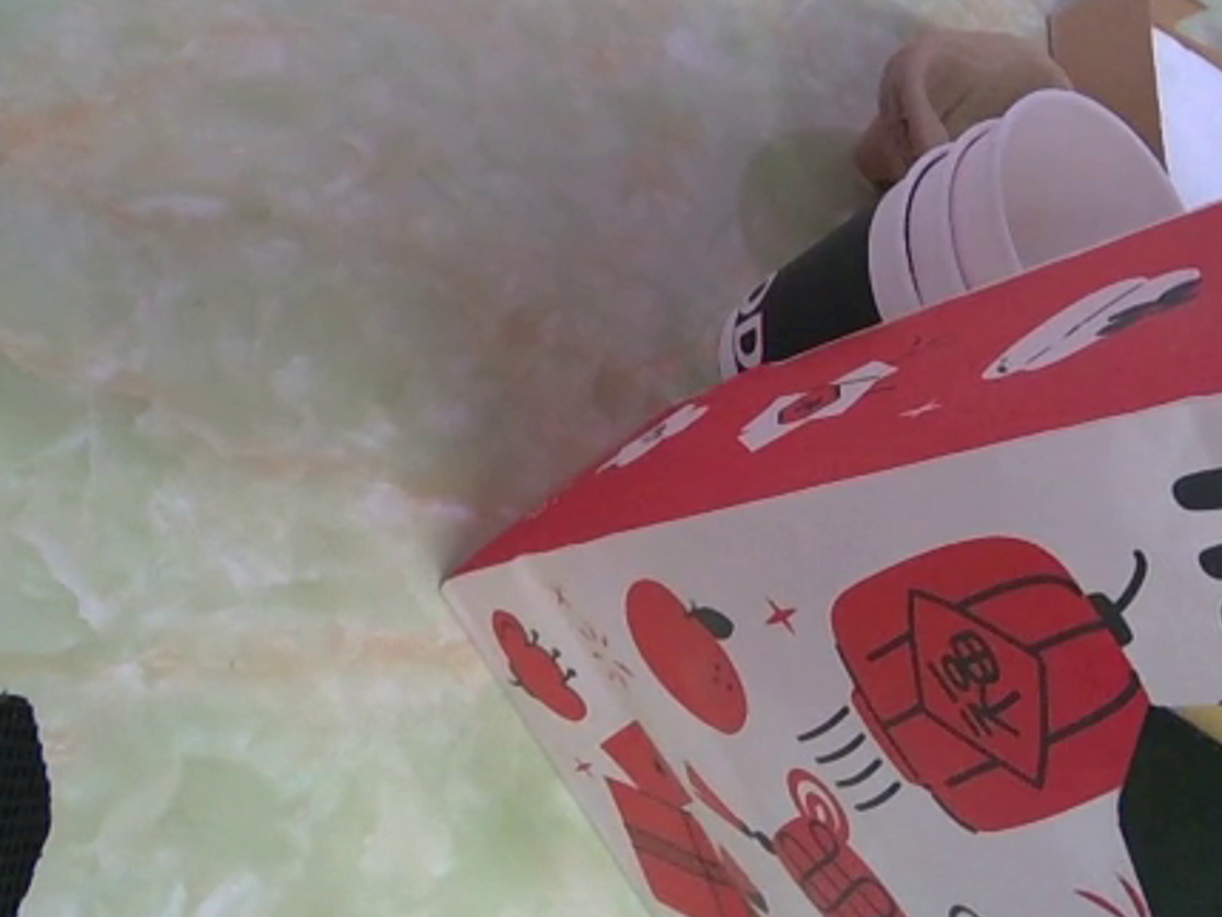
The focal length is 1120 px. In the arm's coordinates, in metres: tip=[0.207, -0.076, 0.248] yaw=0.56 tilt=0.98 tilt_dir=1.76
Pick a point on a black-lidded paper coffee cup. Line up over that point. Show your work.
Black-lidded paper coffee cup: pixel (810, 303)
Spot straight below the gripper: (148, 740)
Gap right in the picture: about 0.177 m
Gap up in the picture: about 0.138 m
Picture right, in the arm's axes = (cos(yaw), sin(yaw)) = (cos(0.56), sin(0.56)) = (0.847, 0.531)
Picture up, in the arm's axes = (-sin(yaw), cos(yaw)) = (-0.531, 0.847)
Move = gap right * picture right + gap up * picture up = 0.177 * (0.847, 0.531) + 0.138 * (-0.531, 0.847) = (0.077, 0.211) m
New position = tip + move = (0.207, -0.076) + (0.077, 0.211) = (0.284, 0.135) m
Length of the move = sqrt(0.077^2 + 0.211^2) = 0.225 m
Lined up already (within 0.02 m)? 0.225 >= 0.02, so no
